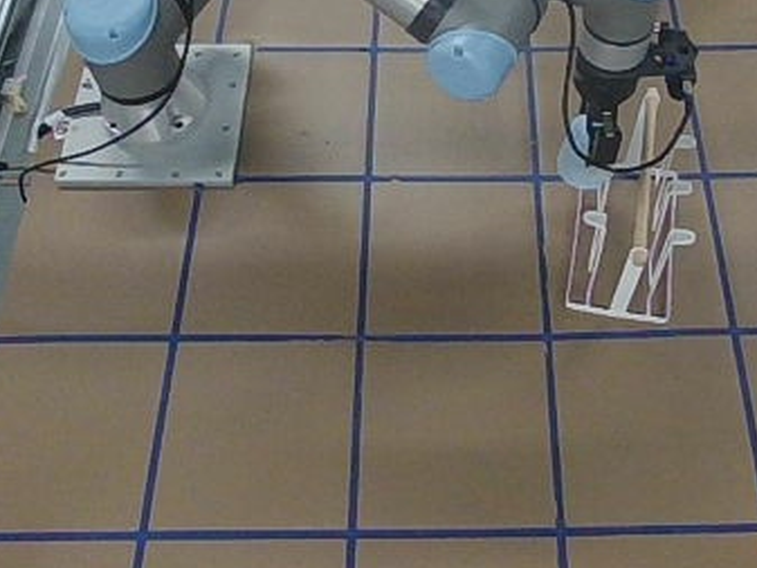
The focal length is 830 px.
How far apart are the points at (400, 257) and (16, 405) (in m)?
0.51
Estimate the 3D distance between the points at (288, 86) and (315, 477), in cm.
58.8
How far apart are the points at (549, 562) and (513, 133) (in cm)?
58.8
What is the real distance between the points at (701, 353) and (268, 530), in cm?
56.7
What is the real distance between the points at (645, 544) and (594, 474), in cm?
9.3
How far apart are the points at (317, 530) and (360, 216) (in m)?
0.41
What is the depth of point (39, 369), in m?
1.04
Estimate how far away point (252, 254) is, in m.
1.12
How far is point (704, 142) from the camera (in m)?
1.20
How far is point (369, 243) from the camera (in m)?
1.13
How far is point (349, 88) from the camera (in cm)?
126.0
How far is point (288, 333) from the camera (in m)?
1.06
